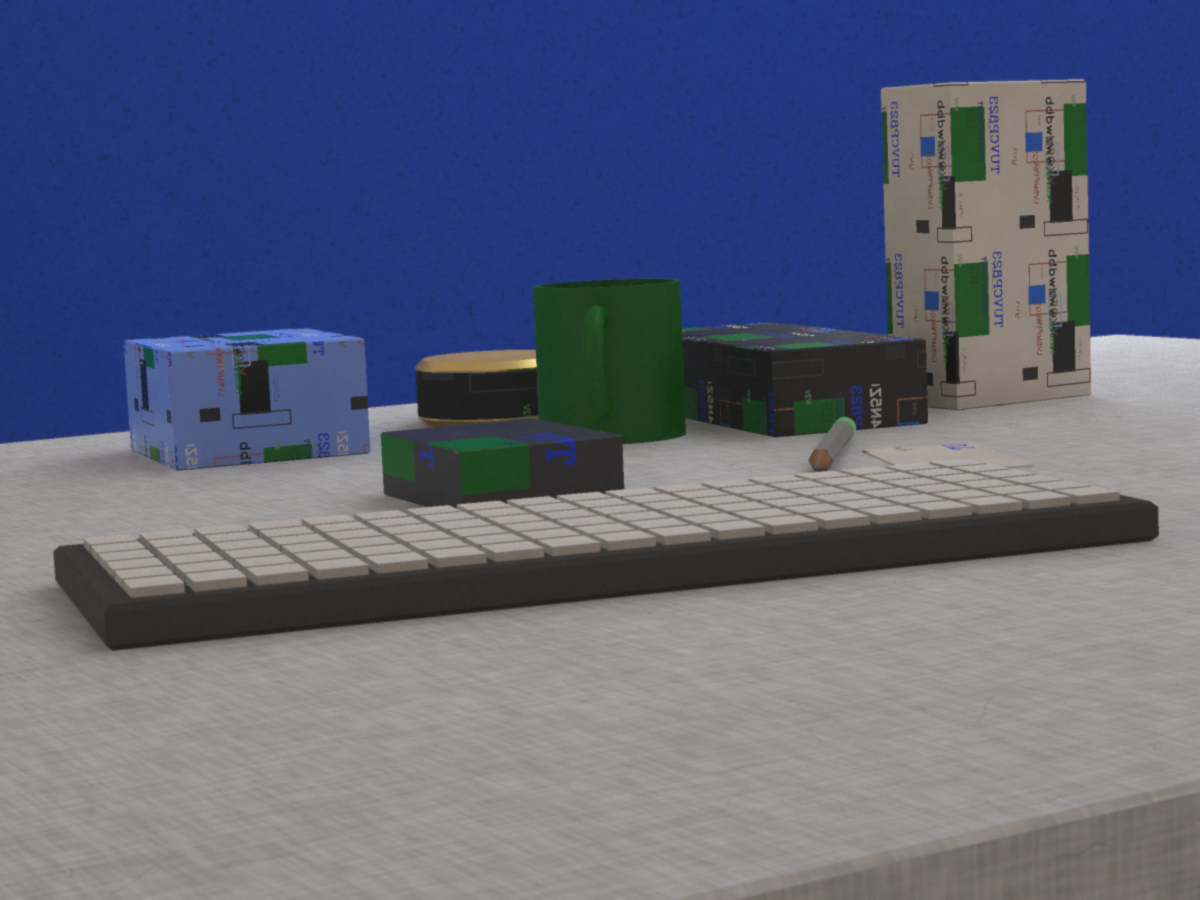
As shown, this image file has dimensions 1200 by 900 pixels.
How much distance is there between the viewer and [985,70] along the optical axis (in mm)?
4870

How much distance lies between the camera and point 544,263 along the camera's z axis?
4784 millimetres

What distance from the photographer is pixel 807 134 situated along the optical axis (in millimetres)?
4832

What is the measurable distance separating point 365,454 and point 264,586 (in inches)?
17.63

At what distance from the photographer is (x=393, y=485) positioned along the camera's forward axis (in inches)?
39.73

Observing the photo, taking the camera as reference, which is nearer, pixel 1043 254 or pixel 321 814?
pixel 321 814

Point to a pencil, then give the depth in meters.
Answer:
(832, 444), 1.054 meters

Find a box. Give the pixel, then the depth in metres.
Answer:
[802,378], 1.169 metres

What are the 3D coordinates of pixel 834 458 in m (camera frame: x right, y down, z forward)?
(0.103, 0.004, 1.044)

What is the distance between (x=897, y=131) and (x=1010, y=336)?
0.12m

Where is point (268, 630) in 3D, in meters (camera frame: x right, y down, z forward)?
(-0.100, 0.054, 0.720)

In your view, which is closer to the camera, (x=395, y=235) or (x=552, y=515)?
(x=552, y=515)

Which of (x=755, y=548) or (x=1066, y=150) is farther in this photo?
(x=1066, y=150)

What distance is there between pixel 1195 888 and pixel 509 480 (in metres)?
0.47

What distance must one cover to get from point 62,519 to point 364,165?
12.389ft

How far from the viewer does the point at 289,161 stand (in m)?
4.69

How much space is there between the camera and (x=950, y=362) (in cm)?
125.3

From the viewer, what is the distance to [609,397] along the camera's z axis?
116.3 centimetres

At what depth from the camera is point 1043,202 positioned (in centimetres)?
127.1
